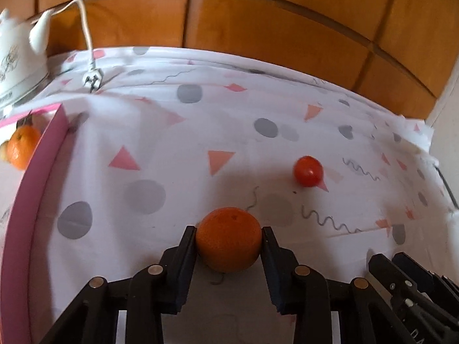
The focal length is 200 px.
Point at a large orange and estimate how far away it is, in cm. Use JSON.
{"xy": [228, 237], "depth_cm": 9.7}
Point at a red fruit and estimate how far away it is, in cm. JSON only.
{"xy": [308, 171], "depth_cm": 17.0}
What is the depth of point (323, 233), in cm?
14.9
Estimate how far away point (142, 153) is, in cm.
16.0
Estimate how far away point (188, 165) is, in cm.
16.5
